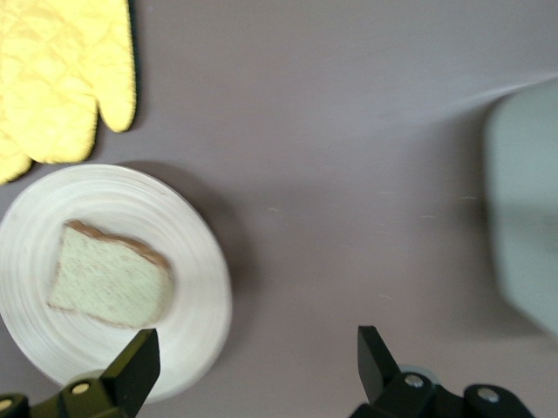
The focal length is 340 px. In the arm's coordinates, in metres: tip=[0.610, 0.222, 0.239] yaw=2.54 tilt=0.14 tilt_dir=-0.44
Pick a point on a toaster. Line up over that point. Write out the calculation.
Toaster: at (524, 218)
Spot straight below the gripper: (297, 234)
Error right in the picture ≈ 0.226 m
Error up in the picture ≈ 0.026 m
Picture right, in the arm's axes = (cos(yaw), sin(yaw)) = (cos(2.54), sin(2.54)) = (-0.824, 0.566)
Picture up, in the arm's axes = (-sin(yaw), cos(yaw)) = (-0.566, -0.824)
Move = error right × picture right + error up × picture up = 0.226 × (-0.824, 0.566) + 0.026 × (-0.566, -0.824) = (-0.201, 0.106) m
Goal = tip + move = (0.610, 0.222) + (-0.201, 0.106) = (0.409, 0.328) m
Length of the move = √((-0.201)² + 0.106²) = 0.227 m
Lined up to begin with (within 0.02 m)? 0.227 ≥ 0.02, so no
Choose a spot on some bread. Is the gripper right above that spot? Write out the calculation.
Bread: at (109, 279)
Spot straight below the gripper: (297, 234)
Error right in the picture ≈ -0.220 m
Error up in the picture ≈ -0.052 m
Picture right, in the arm's axes = (cos(yaw), sin(yaw)) = (cos(2.54), sin(2.54)) = (-0.824, 0.566)
Picture up, in the arm's axes = (-sin(yaw), cos(yaw)) = (-0.566, -0.824)
Move = error right × picture right + error up × picture up = -0.220 × (-0.824, 0.566) + (-0.052) × (-0.566, -0.824) = (0.211, -0.082) m
Goal = tip + move = (0.610, 0.222) + (0.211, -0.082) = (0.821, 0.140) m
Length of the move = √(0.211² + (-0.082)²) = 0.226 m
Lined up (within 0.02 m)? 0.226 ≥ 0.02, so no
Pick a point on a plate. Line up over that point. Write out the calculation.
Plate: at (196, 287)
Spot straight below the gripper: (297, 234)
Error right in the picture ≈ -0.116 m
Error up in the picture ≈ -0.061 m
Picture right, in the arm's axes = (cos(yaw), sin(yaw)) = (cos(2.54), sin(2.54)) = (-0.824, 0.566)
Picture up, in the arm's axes = (-sin(yaw), cos(yaw)) = (-0.566, -0.824)
Move = error right × picture right + error up × picture up = -0.116 × (-0.824, 0.566) + (-0.061) × (-0.566, -0.824) = (0.130, -0.015) m
Goal = tip + move = (0.610, 0.222) + (0.130, -0.015) = (0.740, 0.207) m
Length of the move = √(0.130² + (-0.015)²) = 0.131 m
Lined up to begin with (within 0.02 m)? 0.131 ≥ 0.02, so no
